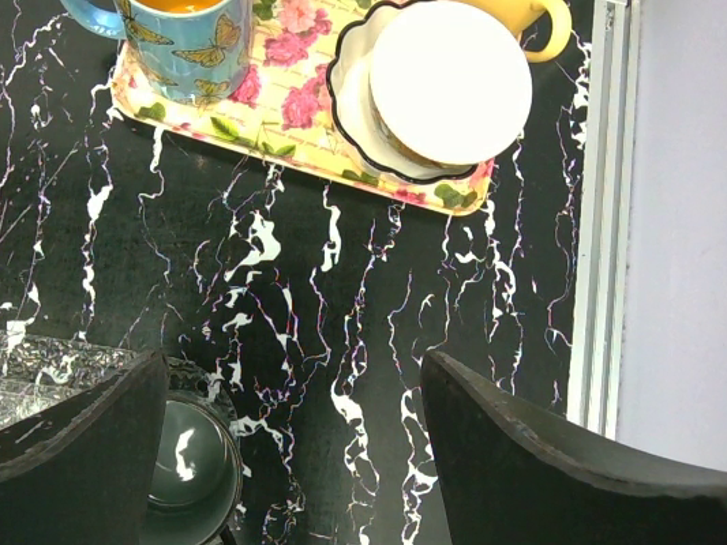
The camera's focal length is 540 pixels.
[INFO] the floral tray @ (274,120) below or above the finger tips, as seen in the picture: above
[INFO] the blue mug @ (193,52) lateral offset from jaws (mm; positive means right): -65
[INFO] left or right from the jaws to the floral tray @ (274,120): left
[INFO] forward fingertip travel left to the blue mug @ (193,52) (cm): 25
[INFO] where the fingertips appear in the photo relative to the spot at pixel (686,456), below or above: above
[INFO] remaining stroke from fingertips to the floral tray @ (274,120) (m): 0.29
